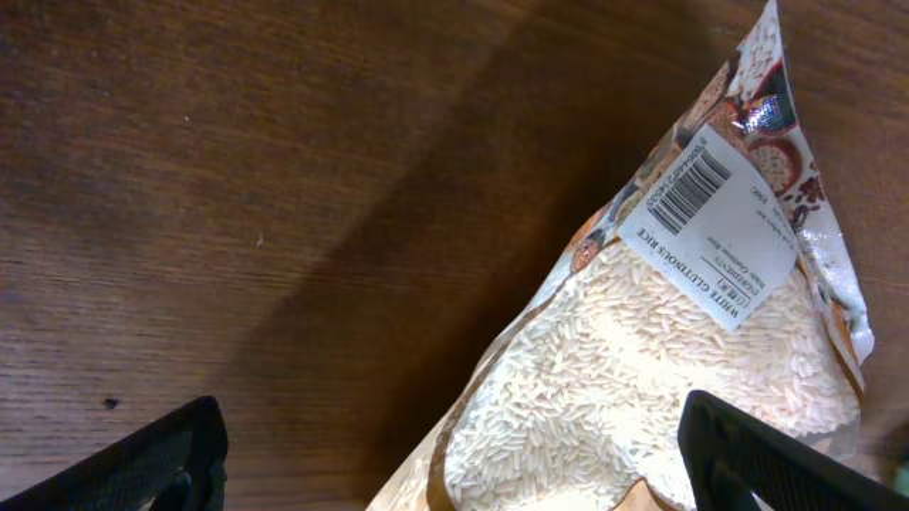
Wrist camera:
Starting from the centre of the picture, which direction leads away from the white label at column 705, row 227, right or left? left
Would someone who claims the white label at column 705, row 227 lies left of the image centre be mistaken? yes
